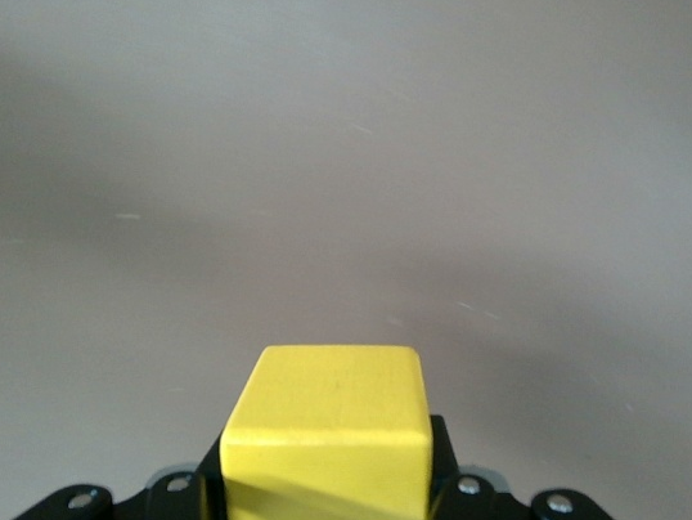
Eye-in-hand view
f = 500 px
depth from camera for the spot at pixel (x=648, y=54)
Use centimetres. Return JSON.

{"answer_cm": 31.7}

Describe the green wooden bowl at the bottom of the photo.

There is no green wooden bowl there; it's a smooth yellow boxy part.

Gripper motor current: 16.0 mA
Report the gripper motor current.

The gripper motor current is 16.0 mA.

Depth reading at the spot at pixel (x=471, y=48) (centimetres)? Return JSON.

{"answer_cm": 33.2}

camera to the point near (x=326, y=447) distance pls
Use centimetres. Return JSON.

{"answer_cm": 11.5}

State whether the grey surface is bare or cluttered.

Bare, apart from faint marks.

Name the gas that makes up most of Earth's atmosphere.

Nitrogen.

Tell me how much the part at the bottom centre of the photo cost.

Can't tell from the photo.

